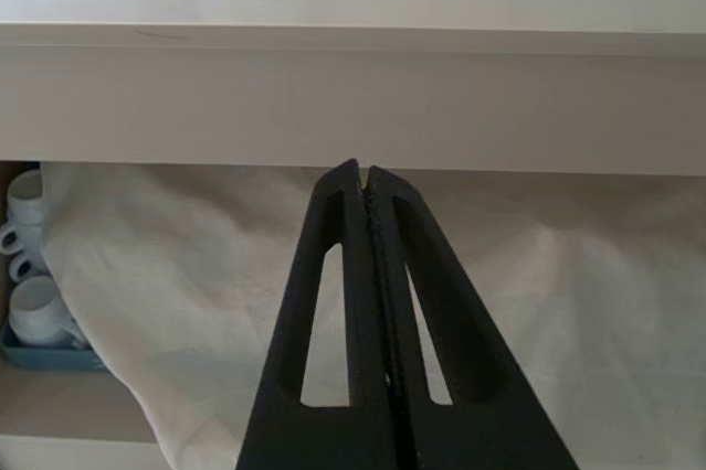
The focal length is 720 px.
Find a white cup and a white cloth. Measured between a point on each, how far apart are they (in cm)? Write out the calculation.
White cup: pixel (42, 322), depth ≈ 77.5 cm
White cloth: pixel (607, 258), depth ≈ 65.5 cm
Difference across the image ≈ 56.2 cm
Depth difference = 77.5 - 65.5 = 12.0 cm
Total distance = √(difference across the image² + depth difference²) = √(56.2² + 12.0²) = 57.5 cm
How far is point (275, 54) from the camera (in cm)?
39.4
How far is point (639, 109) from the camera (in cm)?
40.5
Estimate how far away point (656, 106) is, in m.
0.403
